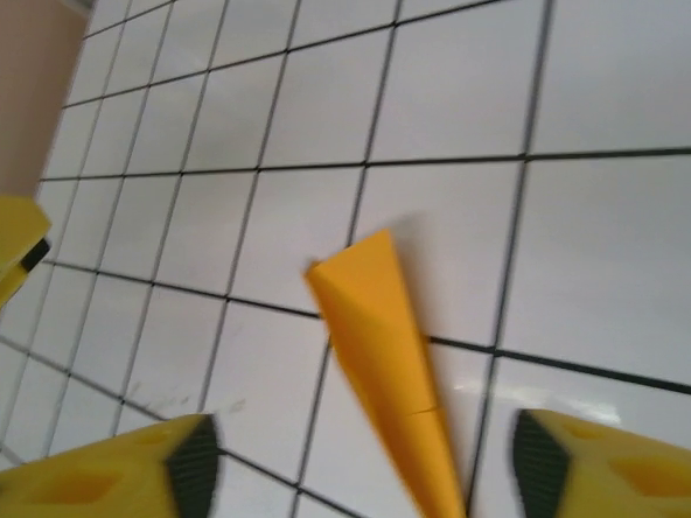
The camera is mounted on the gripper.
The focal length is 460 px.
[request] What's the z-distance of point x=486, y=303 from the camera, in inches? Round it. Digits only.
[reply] 9
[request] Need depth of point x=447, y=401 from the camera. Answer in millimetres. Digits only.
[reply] 229
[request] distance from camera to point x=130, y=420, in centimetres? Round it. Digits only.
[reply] 37
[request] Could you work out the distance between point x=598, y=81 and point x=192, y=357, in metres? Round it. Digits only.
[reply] 0.31
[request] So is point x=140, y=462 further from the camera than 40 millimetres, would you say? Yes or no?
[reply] yes
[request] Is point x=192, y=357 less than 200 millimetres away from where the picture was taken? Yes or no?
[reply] no
